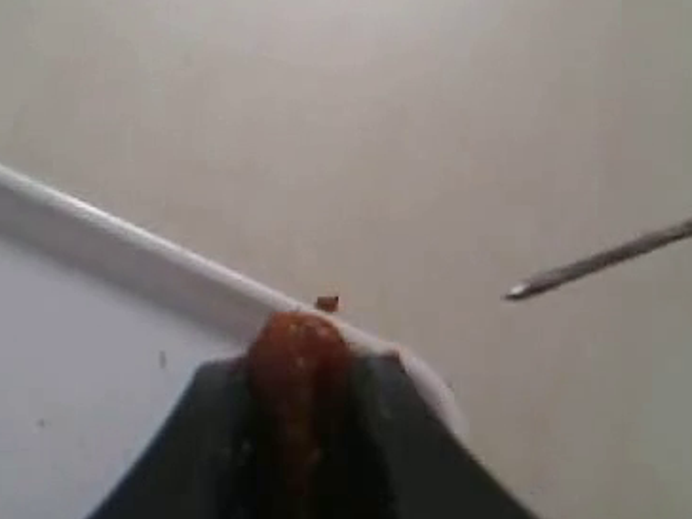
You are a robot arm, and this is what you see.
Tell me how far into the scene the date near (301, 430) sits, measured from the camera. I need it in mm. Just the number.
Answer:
112
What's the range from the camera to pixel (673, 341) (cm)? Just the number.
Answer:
39.7
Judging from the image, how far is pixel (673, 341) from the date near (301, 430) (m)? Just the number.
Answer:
0.318
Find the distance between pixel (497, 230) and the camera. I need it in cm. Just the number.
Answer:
37.9
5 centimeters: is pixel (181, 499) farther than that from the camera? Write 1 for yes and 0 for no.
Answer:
1
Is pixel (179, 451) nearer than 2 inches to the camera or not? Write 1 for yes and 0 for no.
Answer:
0
